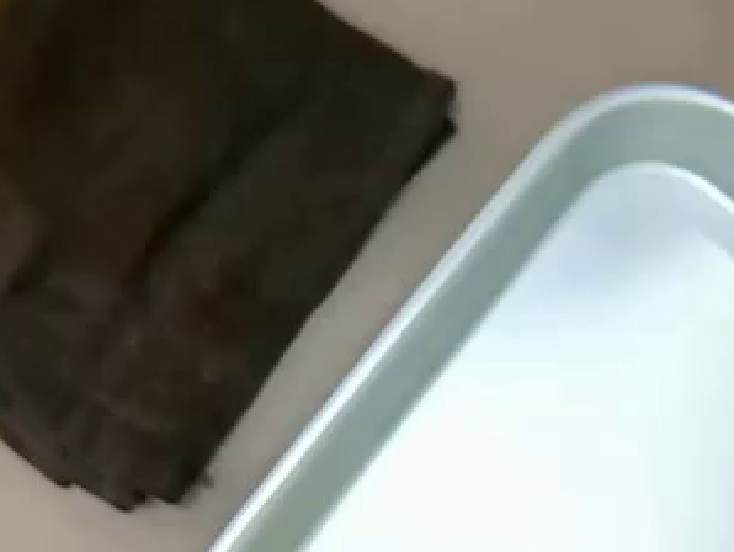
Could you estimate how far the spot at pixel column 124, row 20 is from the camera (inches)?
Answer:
11.0
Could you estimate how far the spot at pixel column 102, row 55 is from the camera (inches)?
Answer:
10.8
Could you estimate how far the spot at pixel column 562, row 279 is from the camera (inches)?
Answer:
10.3
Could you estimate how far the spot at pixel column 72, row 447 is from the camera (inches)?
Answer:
9.4
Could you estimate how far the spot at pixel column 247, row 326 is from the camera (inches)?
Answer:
9.9
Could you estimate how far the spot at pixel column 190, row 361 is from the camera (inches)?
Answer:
9.6
